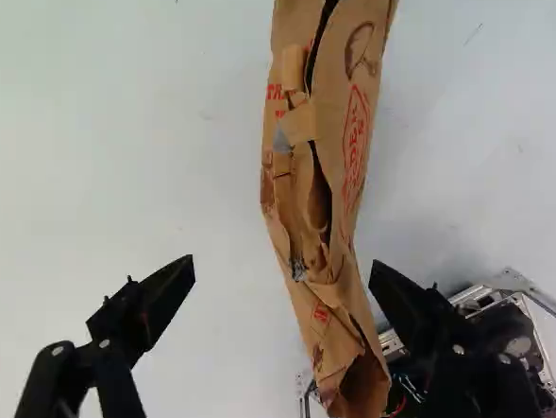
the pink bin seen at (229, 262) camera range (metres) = no pink bin in view
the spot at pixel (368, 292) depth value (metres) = 0.537
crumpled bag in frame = YES
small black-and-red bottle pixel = not in this picture
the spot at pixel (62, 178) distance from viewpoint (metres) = 0.485
